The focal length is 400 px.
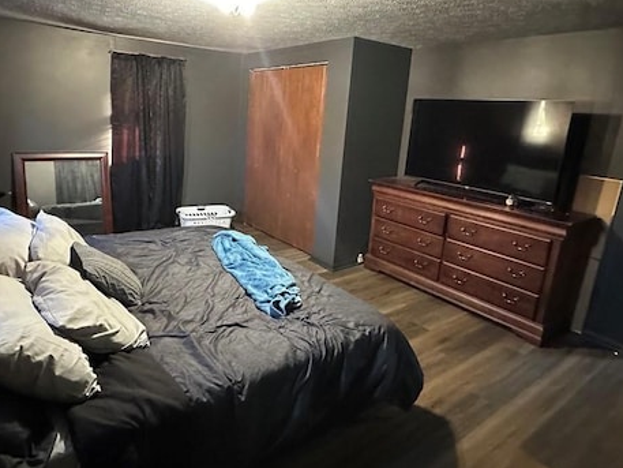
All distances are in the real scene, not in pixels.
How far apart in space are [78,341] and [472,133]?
315 centimetres

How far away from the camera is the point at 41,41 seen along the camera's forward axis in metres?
3.31

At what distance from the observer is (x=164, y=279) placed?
219 cm

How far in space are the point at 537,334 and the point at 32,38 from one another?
474 cm

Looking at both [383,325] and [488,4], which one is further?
[488,4]

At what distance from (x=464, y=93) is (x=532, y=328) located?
2.00 m

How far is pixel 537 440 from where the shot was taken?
2.17 metres

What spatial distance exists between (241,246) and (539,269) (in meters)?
2.04

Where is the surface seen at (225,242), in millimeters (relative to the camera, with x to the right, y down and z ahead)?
(-577, 50, 2625)

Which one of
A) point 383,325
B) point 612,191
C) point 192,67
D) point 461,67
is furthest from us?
point 192,67

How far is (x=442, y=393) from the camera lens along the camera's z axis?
2411 mm

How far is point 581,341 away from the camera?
3172 millimetres

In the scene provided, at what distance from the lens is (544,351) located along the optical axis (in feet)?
9.79

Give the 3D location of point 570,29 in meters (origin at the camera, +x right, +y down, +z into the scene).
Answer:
(1.80, -1.45, 2.92)

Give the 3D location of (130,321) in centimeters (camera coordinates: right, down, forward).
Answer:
(-75, 36, 162)

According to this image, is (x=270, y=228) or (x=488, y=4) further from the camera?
(x=270, y=228)

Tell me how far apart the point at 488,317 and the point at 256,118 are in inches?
123

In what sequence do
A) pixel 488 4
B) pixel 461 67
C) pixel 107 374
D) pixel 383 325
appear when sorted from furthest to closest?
pixel 461 67 > pixel 488 4 > pixel 383 325 > pixel 107 374

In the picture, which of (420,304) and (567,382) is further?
(420,304)

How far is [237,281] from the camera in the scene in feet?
7.40

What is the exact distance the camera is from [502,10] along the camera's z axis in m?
2.49

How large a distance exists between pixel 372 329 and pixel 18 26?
3855 mm

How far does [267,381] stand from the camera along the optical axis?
5.17 feet
